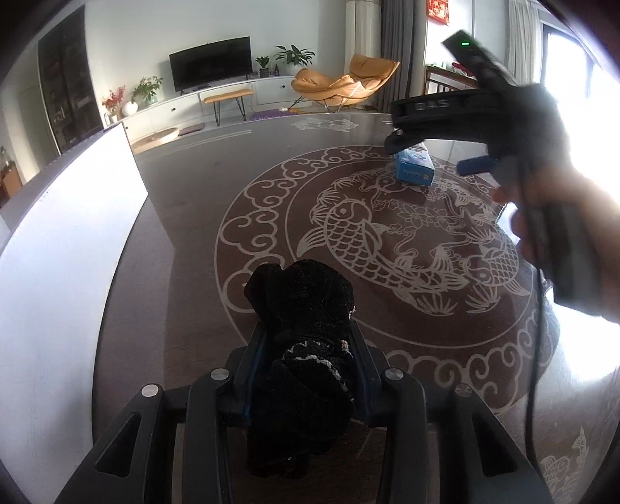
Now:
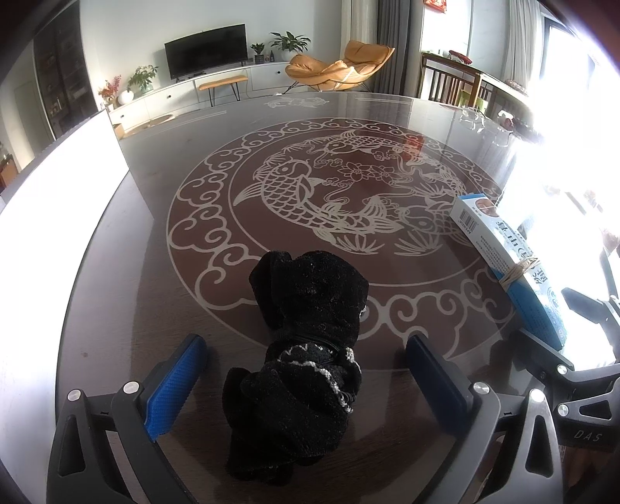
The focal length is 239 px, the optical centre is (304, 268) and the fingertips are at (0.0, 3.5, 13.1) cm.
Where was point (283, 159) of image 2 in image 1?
[337, 198]
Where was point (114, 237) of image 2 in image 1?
[145, 284]
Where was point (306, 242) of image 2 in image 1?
[386, 304]
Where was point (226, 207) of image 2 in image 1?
[289, 259]
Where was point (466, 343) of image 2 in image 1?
[521, 390]
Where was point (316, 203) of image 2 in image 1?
[387, 256]
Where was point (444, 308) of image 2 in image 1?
[507, 361]
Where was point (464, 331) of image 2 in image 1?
[520, 379]
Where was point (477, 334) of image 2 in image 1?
[527, 380]
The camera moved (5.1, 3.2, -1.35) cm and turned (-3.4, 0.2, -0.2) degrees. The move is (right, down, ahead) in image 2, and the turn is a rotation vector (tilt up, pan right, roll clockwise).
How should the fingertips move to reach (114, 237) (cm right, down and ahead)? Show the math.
Match in image 1: (145, 284)
Lens distortion: too large to triangulate
Depth by eye ~ 16.6 cm
Right of the camera ~ -17.4 cm
Down from the camera ~ -2.8 cm
Offset = (right, down, depth) - fingertips = (-17.4, -2.8, 16.6) - (0.0, 3.5, 13.1) = (-17.4, -6.3, 3.5) cm
If I closed now, would that point be between the fingertips? no
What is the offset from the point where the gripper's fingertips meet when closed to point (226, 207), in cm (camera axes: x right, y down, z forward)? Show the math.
Match in image 1: (289, 259)
Lens distortion: too large to triangulate
Depth by eye ~ 17.8 cm
Right of the camera ~ -6.2 cm
Down from the camera ~ -4.8 cm
Offset = (right, down, depth) - fingertips = (-6.2, -4.8, 17.8) - (0.0, 3.5, 13.1) = (-6.2, -8.3, 4.7) cm
If I closed now, would that point be between the fingertips? no
